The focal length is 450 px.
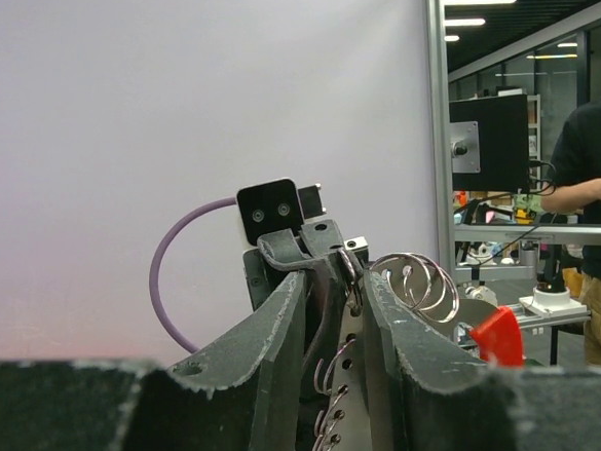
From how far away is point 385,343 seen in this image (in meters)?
0.09

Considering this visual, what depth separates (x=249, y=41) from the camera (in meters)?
0.80

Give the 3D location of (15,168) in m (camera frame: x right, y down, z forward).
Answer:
(-0.492, -0.098, 0.811)

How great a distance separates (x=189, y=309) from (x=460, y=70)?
6.01 m

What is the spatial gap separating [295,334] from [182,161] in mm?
755

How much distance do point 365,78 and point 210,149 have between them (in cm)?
31.3

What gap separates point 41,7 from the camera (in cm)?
77.4

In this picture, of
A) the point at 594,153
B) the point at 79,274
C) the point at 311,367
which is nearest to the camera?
the point at 311,367

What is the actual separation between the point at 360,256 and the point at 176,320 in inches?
25.84

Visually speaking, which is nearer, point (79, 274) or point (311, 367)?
point (311, 367)

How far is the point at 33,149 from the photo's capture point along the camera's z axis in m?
0.81

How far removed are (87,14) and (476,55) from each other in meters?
5.82

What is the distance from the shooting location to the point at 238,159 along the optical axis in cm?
82.6

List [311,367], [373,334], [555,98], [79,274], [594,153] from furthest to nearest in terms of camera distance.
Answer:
[555,98]
[594,153]
[79,274]
[311,367]
[373,334]

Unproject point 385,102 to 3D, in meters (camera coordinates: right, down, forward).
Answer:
(0.161, -0.232, 0.822)

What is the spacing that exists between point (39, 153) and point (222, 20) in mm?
395

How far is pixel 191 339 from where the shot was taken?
870mm

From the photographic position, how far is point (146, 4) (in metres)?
0.78

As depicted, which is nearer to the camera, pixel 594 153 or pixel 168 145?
pixel 168 145

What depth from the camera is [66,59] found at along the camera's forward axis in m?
0.79

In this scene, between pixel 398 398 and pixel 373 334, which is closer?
pixel 398 398

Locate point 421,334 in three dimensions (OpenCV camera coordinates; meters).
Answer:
(0.025, 0.023, 0.091)

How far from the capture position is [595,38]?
444.3 cm
